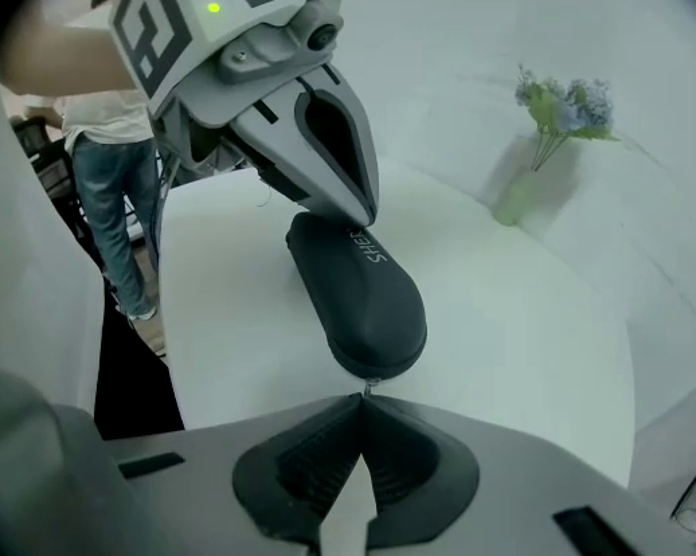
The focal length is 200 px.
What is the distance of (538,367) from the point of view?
0.14 meters

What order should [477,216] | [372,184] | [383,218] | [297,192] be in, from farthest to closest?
[477,216] > [383,218] > [372,184] > [297,192]

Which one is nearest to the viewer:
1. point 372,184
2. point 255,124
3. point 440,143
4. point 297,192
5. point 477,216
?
point 255,124

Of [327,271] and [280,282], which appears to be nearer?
[327,271]

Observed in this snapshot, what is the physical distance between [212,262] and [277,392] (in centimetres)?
15.9

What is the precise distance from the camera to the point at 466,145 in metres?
0.41

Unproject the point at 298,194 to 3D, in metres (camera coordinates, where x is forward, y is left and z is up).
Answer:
(0.117, 0.029, 0.050)

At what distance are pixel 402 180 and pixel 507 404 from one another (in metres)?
0.47

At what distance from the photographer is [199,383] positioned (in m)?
0.12

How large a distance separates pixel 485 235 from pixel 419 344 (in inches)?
12.29

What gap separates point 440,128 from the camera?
44.3 cm

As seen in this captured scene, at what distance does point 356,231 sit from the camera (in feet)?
0.47

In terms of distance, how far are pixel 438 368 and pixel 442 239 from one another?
20.1 cm

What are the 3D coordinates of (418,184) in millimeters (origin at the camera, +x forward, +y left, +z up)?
(445, -163, 223)

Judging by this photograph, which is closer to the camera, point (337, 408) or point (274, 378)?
point (337, 408)

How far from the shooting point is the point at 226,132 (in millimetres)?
94

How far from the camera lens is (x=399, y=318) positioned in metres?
0.10

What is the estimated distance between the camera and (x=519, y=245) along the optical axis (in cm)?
30.8

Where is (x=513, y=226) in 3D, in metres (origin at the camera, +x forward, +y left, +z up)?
(0.363, -0.361, 0.122)

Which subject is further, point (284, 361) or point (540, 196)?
point (540, 196)

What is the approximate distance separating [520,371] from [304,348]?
0.20 meters

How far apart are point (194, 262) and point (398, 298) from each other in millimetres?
220

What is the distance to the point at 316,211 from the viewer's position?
0.13 metres
